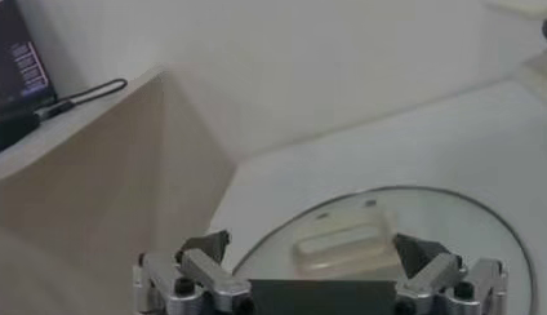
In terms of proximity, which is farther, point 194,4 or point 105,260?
point 105,260

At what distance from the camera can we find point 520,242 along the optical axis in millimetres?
335

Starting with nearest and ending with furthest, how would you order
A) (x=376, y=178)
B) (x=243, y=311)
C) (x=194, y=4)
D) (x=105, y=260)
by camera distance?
(x=243, y=311)
(x=376, y=178)
(x=194, y=4)
(x=105, y=260)

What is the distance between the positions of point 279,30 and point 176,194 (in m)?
0.36

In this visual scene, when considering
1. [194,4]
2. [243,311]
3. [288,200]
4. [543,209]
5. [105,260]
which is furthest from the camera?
[105,260]

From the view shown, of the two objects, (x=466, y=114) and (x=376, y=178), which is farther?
(x=466, y=114)

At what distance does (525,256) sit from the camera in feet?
1.07

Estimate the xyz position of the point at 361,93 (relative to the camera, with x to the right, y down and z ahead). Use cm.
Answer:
(13.9, -10.0, 65.4)

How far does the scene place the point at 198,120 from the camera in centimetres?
73.2

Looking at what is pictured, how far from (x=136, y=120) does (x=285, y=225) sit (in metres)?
0.39

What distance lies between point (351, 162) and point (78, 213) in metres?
0.58

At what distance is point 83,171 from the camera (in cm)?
82.1

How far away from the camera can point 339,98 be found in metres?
0.66

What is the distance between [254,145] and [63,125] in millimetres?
309

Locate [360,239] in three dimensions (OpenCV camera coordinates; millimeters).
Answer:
(71, 66, 343)

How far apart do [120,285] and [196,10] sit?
611 millimetres

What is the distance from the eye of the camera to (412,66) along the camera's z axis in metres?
0.62

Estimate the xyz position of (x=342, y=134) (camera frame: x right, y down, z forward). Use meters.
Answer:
(0.109, -0.036, 0.663)

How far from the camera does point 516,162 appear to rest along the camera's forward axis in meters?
0.43

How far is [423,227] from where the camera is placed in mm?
399

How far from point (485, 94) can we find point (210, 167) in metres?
0.46

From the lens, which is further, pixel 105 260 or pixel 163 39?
pixel 105 260

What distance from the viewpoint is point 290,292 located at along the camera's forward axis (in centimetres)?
16.6
